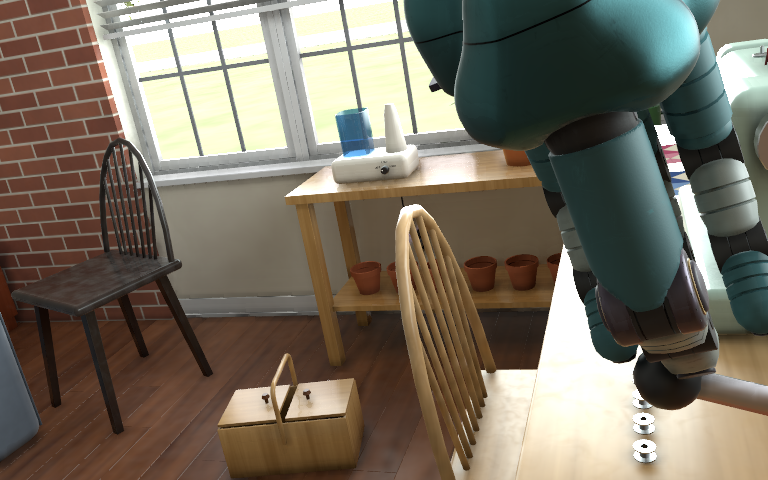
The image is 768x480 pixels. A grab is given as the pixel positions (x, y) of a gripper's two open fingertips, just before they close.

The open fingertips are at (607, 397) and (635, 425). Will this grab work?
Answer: No

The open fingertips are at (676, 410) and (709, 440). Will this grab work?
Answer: No

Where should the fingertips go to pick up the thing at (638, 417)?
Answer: [[621, 426], [665, 427]]

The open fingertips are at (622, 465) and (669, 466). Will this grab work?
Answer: No

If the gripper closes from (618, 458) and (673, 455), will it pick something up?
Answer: Yes

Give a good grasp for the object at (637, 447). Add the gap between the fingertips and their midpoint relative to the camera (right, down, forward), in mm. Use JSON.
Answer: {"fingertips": [[621, 453], [668, 455]], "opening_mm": 42, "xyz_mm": [249, 204, 695]}

